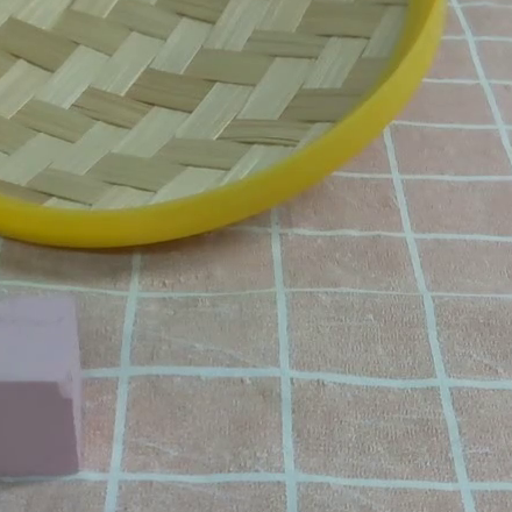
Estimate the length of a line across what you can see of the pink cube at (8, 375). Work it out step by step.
Real size ≈ 4.7 cm
Opposite edges: (8, 299), (8, 475)
Size in the image = 475 − 299 = 176 px
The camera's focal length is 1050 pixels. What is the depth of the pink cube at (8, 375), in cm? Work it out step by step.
Distance = focal length × real size / size in the image = 1050 × 4.7 / 176 = 28.0 cm
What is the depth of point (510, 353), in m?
0.330
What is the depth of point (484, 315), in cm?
34.4
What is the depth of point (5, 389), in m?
0.264
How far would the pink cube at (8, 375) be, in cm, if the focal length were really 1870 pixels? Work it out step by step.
Distance = focal length × real size / size in the image = 1870 × 4.7 / 176 = 49.9 cm
